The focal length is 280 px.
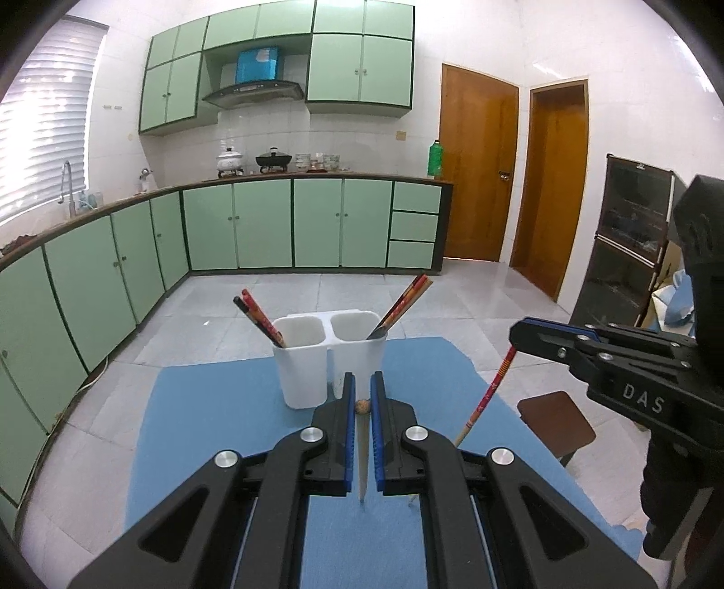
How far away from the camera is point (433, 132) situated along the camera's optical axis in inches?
84.83

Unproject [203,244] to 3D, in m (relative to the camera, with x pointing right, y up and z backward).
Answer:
(-1.297, 0.520, -1.967)

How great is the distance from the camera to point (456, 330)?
155.4 cm

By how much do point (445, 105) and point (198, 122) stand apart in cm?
225.6

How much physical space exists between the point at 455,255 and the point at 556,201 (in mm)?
1247

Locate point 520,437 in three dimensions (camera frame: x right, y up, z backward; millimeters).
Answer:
(242, -198, -340)

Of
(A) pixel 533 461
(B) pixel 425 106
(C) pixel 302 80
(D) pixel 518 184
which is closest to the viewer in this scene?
(A) pixel 533 461

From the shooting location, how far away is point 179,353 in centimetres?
120.0

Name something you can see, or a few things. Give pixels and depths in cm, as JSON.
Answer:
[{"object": "blue mat", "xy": [217, 417], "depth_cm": 34.9}]

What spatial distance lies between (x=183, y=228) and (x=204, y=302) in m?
0.757

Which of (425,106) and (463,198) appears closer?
(425,106)

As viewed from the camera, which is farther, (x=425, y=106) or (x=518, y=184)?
(x=518, y=184)

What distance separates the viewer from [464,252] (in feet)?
9.133

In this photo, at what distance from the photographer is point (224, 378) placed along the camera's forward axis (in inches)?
16.70

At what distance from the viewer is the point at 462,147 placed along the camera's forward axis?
223.7 cm

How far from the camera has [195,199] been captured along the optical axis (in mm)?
1777

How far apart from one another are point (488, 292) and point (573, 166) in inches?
58.32

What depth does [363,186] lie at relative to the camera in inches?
73.81
